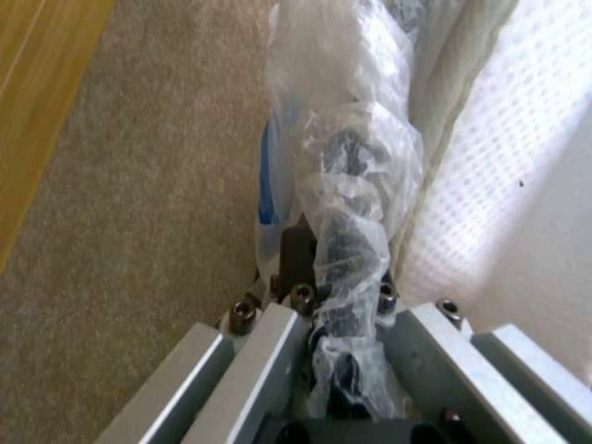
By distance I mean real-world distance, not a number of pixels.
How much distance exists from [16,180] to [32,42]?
0.108 meters

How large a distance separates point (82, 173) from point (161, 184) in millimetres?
91

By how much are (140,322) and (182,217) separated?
104 millimetres

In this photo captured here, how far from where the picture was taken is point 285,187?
0.138m

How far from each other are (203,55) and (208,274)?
0.229 meters

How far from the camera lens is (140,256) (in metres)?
0.358

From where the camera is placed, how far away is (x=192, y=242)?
0.375m

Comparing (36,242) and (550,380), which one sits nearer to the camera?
(550,380)

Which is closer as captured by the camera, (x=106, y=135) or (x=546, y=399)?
(x=546, y=399)

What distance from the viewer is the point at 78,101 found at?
14.58 inches

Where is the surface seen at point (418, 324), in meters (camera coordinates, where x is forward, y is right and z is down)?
(0.091, 0.038, 0.023)

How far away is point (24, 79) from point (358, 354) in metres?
0.377

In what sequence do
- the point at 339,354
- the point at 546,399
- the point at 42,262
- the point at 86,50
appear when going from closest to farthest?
the point at 546,399, the point at 339,354, the point at 42,262, the point at 86,50

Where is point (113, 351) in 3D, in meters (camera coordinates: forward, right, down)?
(0.336, -0.204, 0.109)

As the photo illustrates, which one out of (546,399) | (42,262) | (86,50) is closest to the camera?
(546,399)

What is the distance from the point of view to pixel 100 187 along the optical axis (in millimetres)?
360

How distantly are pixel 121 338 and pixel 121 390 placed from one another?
42mm

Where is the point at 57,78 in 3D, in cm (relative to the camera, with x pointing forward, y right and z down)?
(33.6, -26.8, -12.3)

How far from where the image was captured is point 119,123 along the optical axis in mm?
378

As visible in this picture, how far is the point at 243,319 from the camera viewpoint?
99mm

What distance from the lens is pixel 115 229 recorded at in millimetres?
356

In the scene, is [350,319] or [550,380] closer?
[550,380]

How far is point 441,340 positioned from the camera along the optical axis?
0.274 feet
